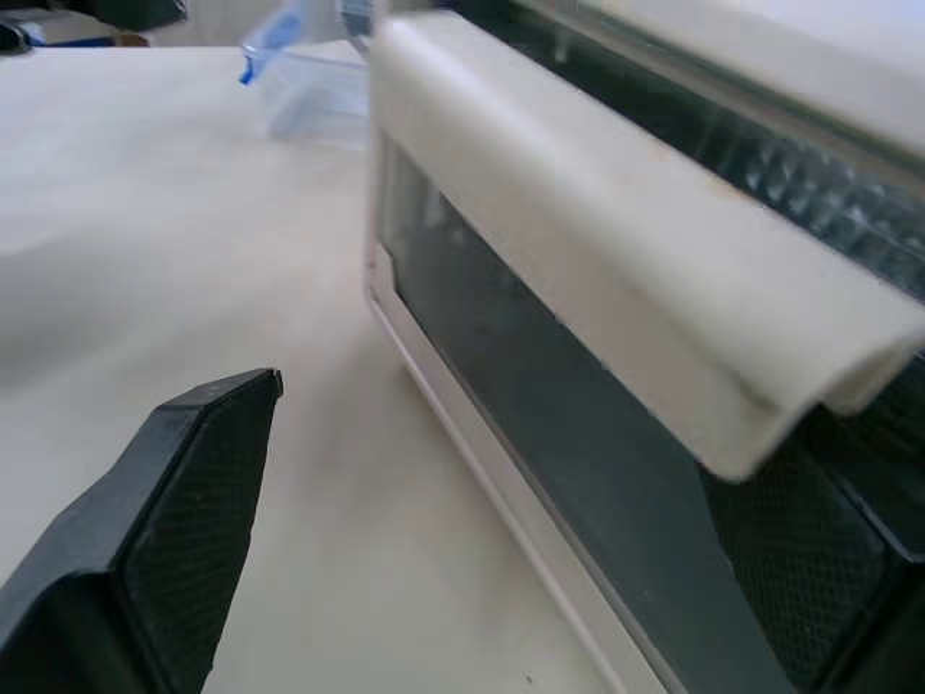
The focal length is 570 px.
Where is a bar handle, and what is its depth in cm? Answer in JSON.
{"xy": [636, 246], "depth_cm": 7.3}
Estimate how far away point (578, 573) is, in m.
0.155
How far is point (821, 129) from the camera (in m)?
0.080
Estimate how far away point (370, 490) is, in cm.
21.8
